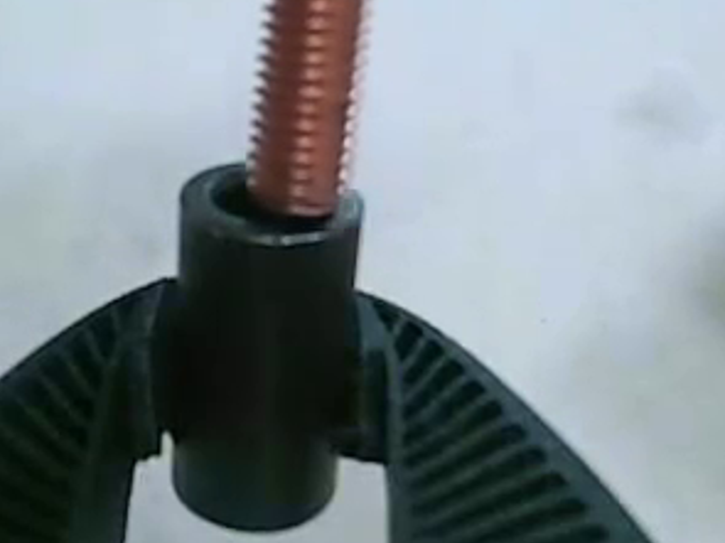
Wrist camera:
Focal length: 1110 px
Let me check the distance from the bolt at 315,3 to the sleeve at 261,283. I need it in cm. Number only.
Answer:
2.8
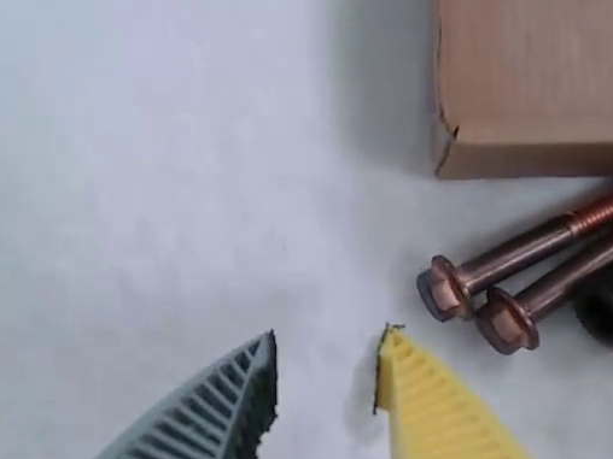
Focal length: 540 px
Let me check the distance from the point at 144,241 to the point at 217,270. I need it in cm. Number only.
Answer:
2.6
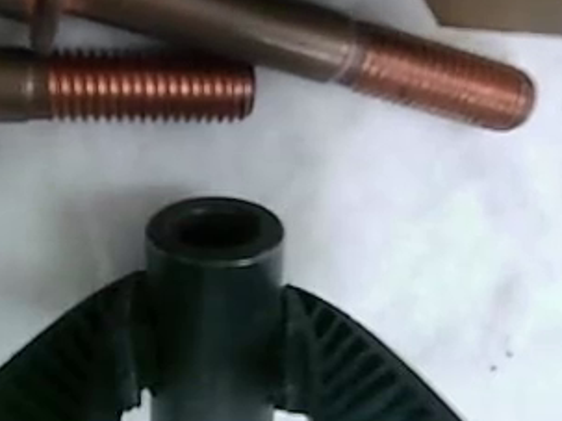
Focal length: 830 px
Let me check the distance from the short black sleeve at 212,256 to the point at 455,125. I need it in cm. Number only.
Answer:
4.3
